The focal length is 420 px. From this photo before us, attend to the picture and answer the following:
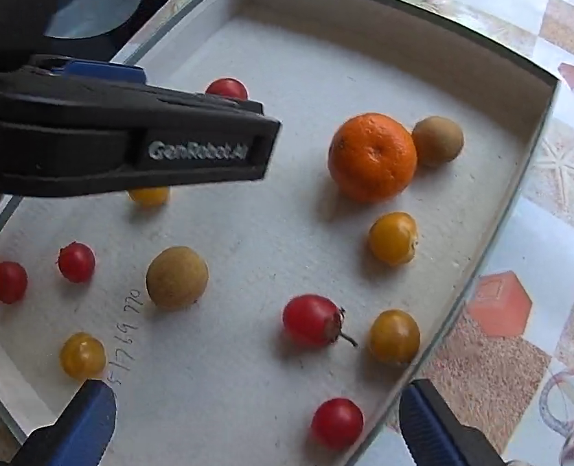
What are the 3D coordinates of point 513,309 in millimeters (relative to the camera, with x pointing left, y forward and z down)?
(-104, 170, 32)

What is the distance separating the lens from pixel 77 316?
0.198 meters

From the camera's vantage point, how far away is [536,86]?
181 millimetres

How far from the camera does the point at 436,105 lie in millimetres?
211

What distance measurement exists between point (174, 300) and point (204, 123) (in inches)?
3.84

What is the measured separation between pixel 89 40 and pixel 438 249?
2.451 ft

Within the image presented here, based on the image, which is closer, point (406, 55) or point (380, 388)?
point (380, 388)

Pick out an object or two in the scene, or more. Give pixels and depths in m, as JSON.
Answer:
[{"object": "red tomato", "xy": [337, 423], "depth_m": 0.147}]

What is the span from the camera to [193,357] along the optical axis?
18.0 centimetres

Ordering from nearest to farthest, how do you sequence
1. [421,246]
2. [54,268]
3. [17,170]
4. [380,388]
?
1. [17,170]
2. [380,388]
3. [421,246]
4. [54,268]

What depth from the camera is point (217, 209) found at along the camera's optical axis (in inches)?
8.11

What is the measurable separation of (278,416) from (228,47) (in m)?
0.217

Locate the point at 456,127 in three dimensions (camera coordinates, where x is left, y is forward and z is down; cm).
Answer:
(-8.0, 18.3, -5.1)

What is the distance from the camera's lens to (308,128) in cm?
21.6

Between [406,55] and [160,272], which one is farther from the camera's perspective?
[406,55]

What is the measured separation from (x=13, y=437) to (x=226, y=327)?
0.142 m

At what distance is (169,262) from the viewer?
17.4 centimetres

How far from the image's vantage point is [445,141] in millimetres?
181
